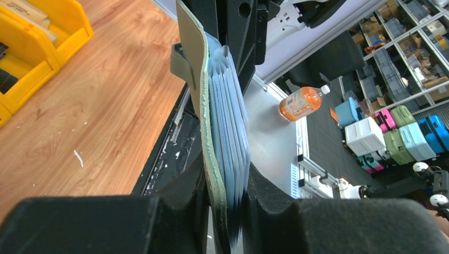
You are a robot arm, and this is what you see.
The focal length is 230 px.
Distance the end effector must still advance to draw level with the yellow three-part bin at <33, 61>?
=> 26.2 cm
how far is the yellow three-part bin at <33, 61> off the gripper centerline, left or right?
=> Left: 35.0 cm
